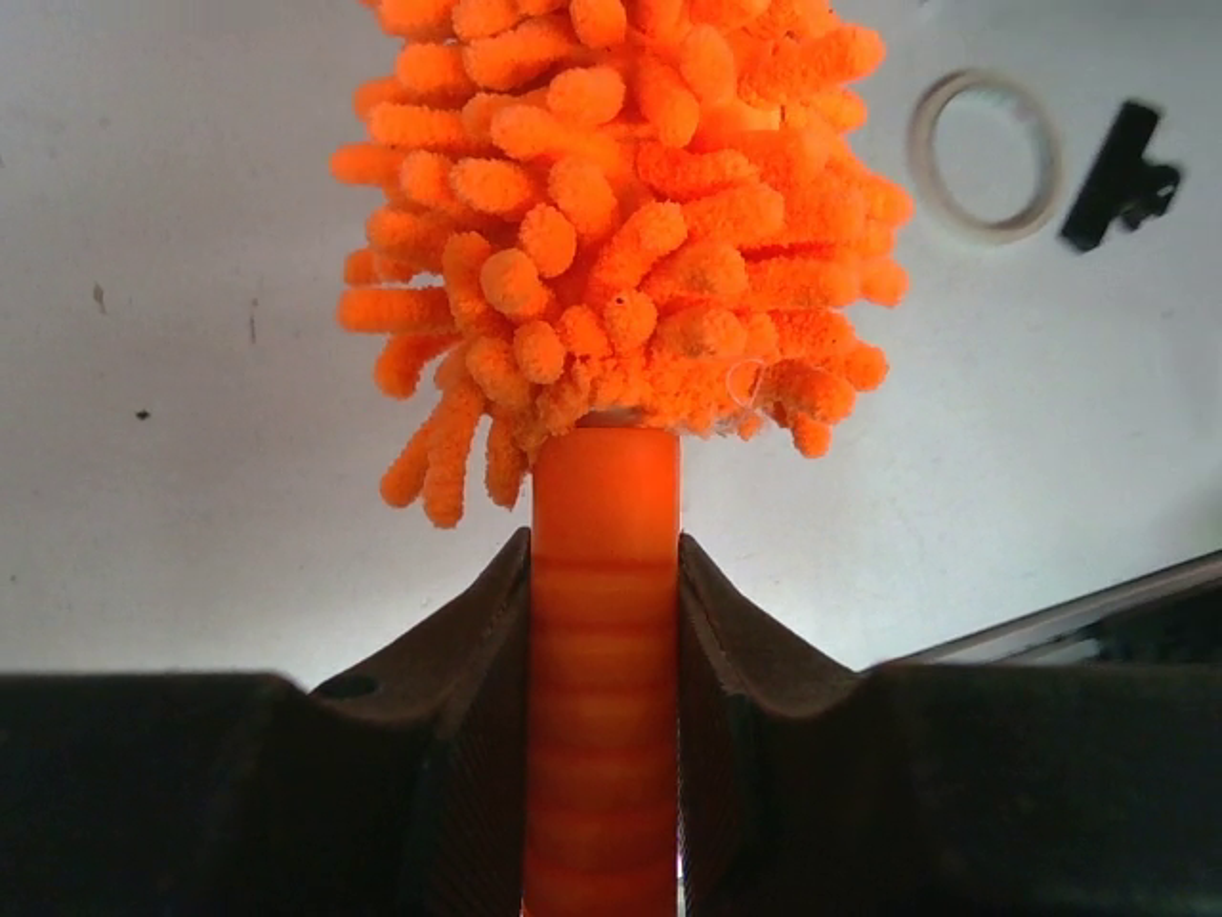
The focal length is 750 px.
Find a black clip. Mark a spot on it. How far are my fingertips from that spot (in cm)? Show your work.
Where the fingertips would meet: pixel (602, 547), depth ≈ 14.9 cm
Black clip: pixel (1131, 190), depth ≈ 41.7 cm
Forward = object depth − fingertip depth = 41.7 − 14.9 = 26.8 cm
Right of the fingertips ≈ 29.4 cm
Down from the fingertips ≈ -16.8 cm
Total distance = √(forward² + right² + down²) = √(26.8² + 29.4² + (-16.8)²) = 43.2 cm
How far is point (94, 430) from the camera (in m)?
0.29
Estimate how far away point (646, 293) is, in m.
0.11
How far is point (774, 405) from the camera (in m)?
0.12
